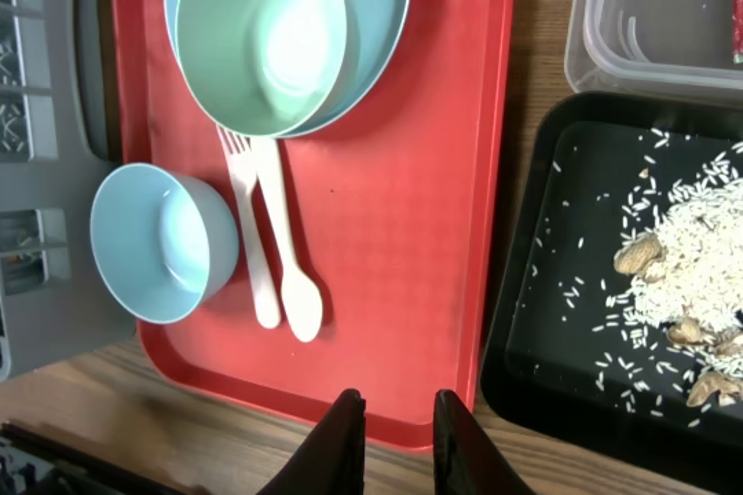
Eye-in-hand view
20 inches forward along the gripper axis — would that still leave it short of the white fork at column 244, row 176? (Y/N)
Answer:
N
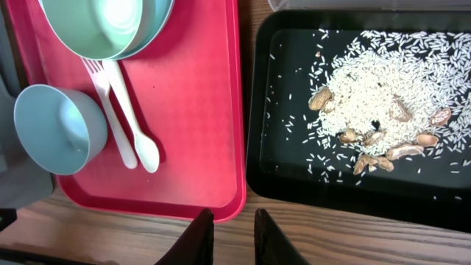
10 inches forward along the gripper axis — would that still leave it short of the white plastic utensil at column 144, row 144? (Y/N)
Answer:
N
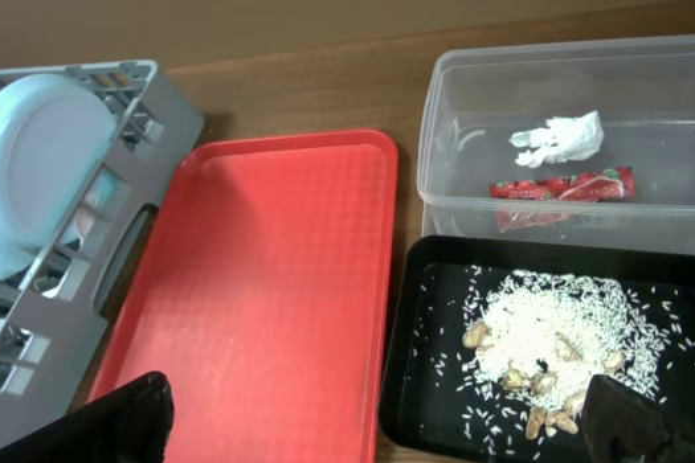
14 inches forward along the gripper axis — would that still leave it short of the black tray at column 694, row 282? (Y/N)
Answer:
N
